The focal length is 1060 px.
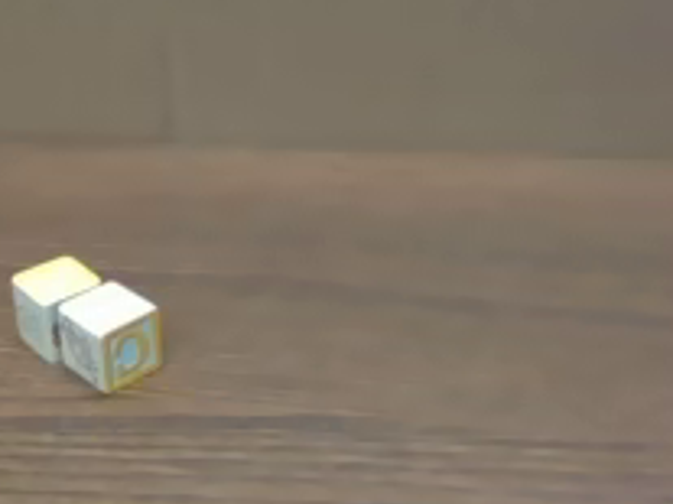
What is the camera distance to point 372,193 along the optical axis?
586 millimetres

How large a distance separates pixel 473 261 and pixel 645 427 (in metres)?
0.131

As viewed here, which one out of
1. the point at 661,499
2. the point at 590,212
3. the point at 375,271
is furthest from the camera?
the point at 590,212

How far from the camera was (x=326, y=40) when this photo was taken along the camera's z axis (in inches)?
24.19

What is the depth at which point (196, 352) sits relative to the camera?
451 millimetres

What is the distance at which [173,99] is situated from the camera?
0.638 meters

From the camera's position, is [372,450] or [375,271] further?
[375,271]

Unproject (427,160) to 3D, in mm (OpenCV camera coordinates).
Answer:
(49, -53, 620)

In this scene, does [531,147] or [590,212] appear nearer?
[590,212]

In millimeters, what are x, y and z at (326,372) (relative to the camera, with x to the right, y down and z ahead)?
(-6, 48, 439)

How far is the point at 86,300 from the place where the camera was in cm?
42.5

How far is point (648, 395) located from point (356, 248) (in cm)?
15.5

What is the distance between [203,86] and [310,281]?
7.34 inches

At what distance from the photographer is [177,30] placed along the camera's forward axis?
61.8 centimetres

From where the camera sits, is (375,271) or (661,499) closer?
(661,499)

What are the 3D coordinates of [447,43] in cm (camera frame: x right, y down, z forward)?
(6.0, -11.8, 61.0)

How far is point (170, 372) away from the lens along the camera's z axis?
43.6 cm

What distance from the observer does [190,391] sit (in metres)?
0.425

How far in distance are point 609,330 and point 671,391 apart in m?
0.043

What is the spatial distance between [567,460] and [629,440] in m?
0.026

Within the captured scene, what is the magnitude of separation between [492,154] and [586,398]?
0.228 meters

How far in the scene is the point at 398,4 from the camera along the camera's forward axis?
1.973 feet

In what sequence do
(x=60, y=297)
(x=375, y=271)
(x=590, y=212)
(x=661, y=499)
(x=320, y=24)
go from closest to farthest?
(x=661, y=499), (x=60, y=297), (x=375, y=271), (x=590, y=212), (x=320, y=24)
